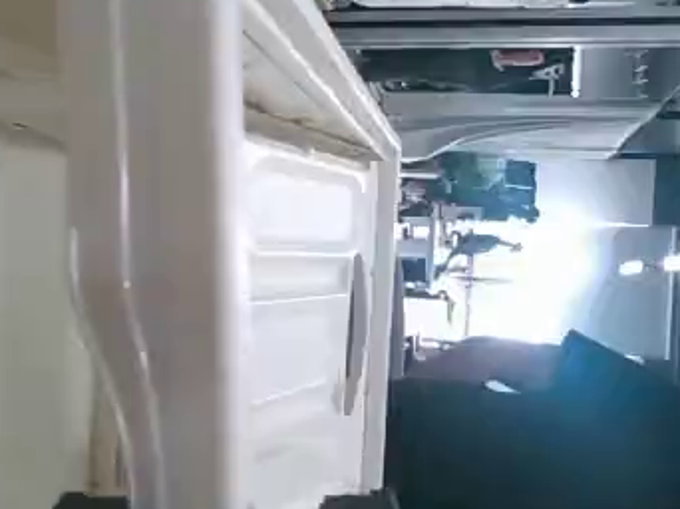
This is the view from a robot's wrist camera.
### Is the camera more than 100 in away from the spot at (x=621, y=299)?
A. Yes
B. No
A

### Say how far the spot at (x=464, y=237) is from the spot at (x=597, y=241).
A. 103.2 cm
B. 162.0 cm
A

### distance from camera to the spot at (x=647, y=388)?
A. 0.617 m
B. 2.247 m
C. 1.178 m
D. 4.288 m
C

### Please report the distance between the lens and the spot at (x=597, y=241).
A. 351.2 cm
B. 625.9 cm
B

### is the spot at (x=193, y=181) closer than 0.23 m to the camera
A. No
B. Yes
B

